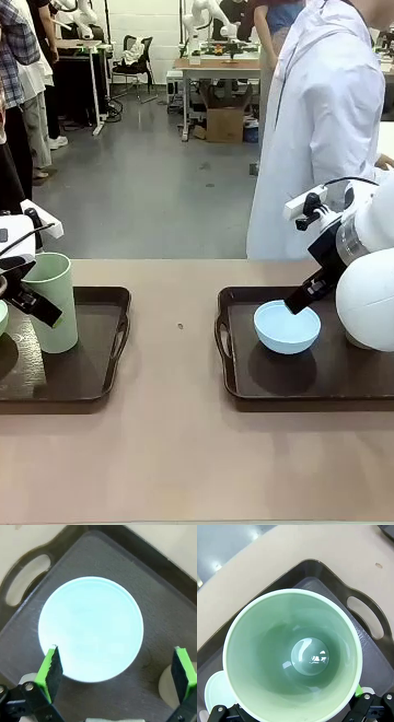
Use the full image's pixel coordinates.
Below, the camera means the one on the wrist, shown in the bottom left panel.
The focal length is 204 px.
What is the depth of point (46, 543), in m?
0.258
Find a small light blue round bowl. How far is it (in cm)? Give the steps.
Pixel: (91, 629)
Opposite edges: (55, 590), (127, 666)
Span in the image = √((127 − 55)² + (666 − 590)²) = 105 px
Real span ≈ 11.1 cm
Depth = focal length × real span ÷ span in the image = 204 × 11.1 ÷ 105 = 21.6 cm
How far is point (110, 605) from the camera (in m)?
0.225
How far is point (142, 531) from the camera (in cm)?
30.5
